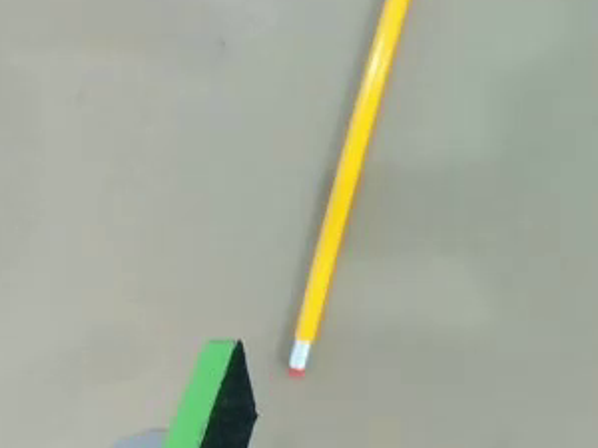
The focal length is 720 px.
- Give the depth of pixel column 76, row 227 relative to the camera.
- From the viewpoint of this photo, pixel column 76, row 227 is 11.5 in away.
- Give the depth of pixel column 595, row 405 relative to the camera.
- From the viewpoint of this photo, pixel column 595, row 405 is 11.5 in away.
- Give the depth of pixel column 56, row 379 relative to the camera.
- From the viewpoint of this photo, pixel column 56, row 379 is 12.6 in away.
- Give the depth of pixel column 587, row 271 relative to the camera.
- From the viewpoint of this photo, pixel column 587, row 271 is 10.7 in away.
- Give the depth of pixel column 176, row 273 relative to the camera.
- From the viewpoint of this photo, pixel column 176, row 273 is 11.5 in away.
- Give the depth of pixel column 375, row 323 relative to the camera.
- From the viewpoint of this photo, pixel column 375, row 323 is 11.4 in away.
